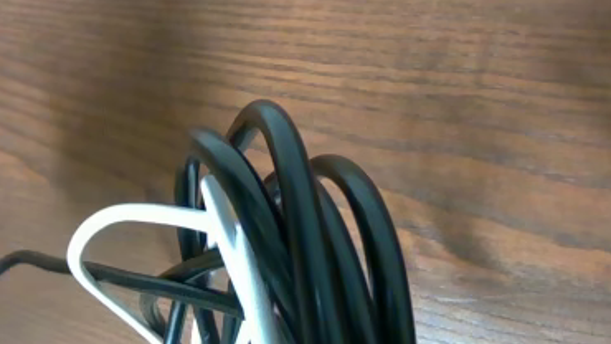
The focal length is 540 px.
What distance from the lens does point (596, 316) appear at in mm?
201

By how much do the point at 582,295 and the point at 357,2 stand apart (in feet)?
0.570

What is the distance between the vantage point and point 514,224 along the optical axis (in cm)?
22.2

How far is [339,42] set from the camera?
27.5 cm

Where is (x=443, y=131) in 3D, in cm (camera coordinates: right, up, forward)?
(6.4, 1.8, 24.3)

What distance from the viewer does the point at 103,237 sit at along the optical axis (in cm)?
33.2

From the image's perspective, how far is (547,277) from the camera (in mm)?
213

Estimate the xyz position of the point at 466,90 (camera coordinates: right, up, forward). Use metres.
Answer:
(0.074, 0.037, 0.241)

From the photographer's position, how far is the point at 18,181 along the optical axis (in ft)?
1.216

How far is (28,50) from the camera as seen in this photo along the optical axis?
0.383 meters

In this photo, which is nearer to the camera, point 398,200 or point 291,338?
point 291,338

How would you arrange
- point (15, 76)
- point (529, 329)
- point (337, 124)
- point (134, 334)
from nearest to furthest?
point (529, 329), point (337, 124), point (134, 334), point (15, 76)

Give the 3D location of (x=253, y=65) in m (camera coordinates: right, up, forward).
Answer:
(-0.027, 0.056, 0.297)

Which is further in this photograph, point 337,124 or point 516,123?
point 337,124

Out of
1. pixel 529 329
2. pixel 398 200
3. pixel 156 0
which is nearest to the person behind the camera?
pixel 529 329

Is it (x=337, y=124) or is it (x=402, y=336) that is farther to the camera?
(x=337, y=124)

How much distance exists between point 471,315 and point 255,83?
0.534ft

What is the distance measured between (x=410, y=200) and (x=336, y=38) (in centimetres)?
9.2

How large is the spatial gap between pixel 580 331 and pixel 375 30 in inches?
6.56

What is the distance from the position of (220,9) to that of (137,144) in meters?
0.091

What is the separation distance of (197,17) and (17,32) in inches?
5.94

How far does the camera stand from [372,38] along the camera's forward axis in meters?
0.267

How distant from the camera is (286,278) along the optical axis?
8.0 cm
